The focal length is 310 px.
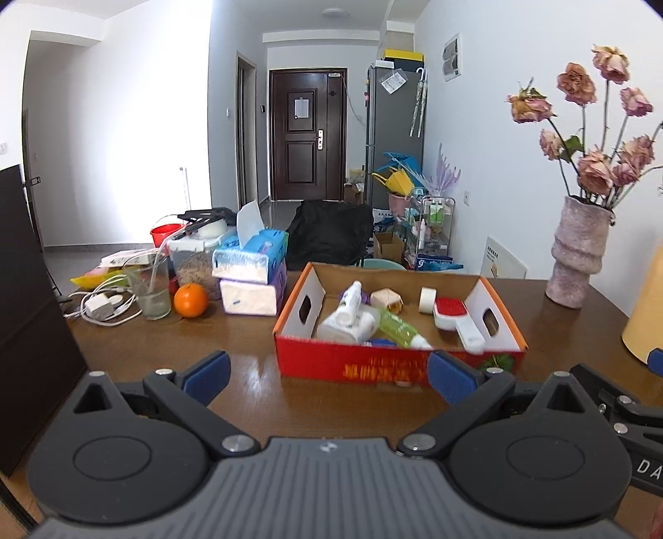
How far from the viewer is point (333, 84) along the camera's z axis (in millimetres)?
3984

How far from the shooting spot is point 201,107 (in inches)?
88.47

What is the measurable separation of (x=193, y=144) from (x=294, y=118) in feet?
7.57

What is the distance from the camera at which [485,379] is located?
9.2 centimetres

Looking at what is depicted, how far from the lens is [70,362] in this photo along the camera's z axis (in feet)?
1.08

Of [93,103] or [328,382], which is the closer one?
[328,382]

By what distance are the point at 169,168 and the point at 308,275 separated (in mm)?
2606

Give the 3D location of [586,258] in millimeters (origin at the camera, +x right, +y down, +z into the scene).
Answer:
(544, -39, 490)

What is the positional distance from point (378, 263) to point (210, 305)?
5.724ft

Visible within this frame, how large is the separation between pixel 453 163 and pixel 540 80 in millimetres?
1167

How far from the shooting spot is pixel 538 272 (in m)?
1.06

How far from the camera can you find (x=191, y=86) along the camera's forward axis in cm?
215.6

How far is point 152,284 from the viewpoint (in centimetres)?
48.7

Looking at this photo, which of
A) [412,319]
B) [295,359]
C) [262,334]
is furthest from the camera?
[412,319]

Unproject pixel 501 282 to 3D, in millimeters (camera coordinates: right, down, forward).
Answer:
(412, 16, 667)

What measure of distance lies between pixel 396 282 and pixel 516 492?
1.750ft

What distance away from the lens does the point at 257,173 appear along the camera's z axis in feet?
13.06

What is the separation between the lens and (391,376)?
0.38 meters

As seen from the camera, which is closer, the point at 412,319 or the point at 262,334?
the point at 262,334

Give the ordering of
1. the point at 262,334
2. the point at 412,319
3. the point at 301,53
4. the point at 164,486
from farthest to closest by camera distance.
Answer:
the point at 301,53 > the point at 412,319 > the point at 262,334 > the point at 164,486

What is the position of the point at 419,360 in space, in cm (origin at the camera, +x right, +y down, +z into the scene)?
(10.9, 10.3, 35.7)

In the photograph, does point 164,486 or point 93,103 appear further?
point 93,103

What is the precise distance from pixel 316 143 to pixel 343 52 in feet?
4.96
